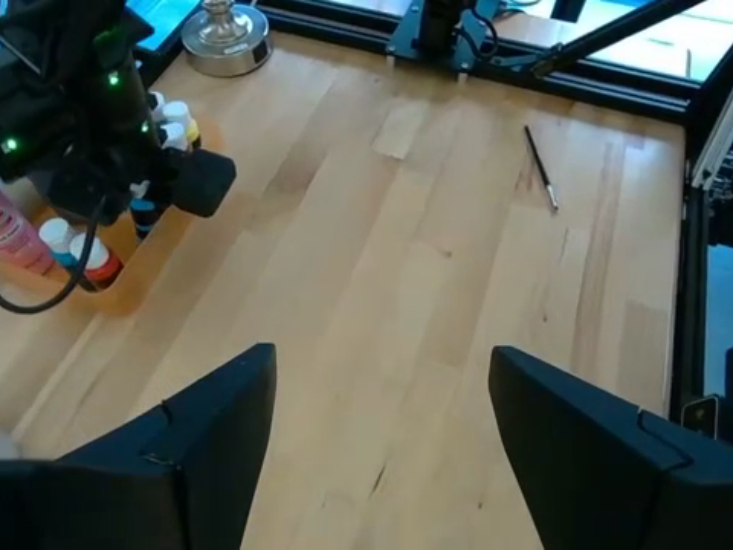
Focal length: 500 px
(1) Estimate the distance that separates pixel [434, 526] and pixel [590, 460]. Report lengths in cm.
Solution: 39.1 cm.
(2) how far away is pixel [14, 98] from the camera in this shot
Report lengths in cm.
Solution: 31.9 cm.
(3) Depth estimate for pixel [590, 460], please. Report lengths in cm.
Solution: 7.3 cm.
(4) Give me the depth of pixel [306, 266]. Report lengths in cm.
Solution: 54.5 cm.
